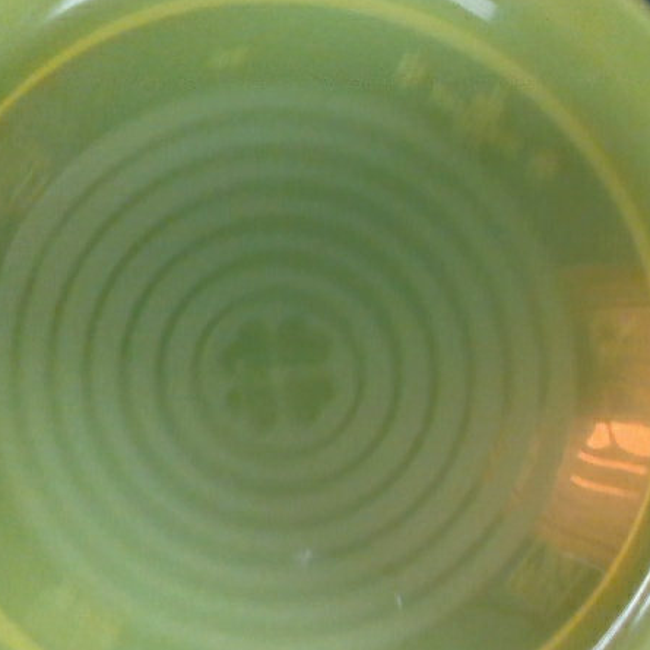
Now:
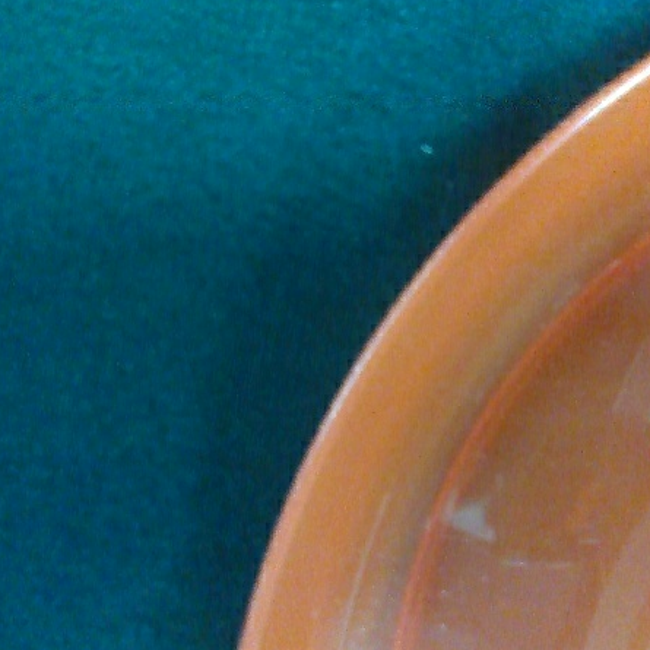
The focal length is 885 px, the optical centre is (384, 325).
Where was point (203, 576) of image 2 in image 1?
out of view
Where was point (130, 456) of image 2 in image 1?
out of view
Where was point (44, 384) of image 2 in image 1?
out of view
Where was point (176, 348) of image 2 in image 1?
out of view
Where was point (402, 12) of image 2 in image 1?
out of view
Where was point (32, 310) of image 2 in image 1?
out of view
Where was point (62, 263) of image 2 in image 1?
out of view
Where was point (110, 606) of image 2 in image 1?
out of view
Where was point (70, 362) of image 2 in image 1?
out of view
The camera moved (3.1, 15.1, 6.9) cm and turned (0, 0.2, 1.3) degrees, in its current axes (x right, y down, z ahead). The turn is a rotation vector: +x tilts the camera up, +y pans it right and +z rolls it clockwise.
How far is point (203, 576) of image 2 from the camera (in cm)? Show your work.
Match in image 1: out of view, so can't triangulate
Depth ≈ 10.5 cm
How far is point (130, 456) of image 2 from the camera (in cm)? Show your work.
Match in image 1: out of view, so can't triangulate
Depth ≈ 10.5 cm
